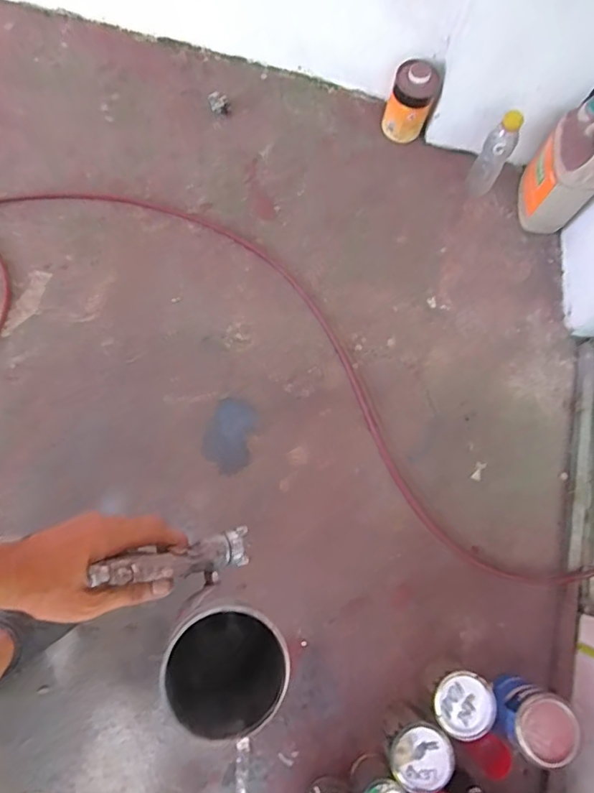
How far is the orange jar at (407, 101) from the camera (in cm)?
119.2
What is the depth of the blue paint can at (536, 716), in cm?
86.0
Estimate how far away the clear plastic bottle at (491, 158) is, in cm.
114.1
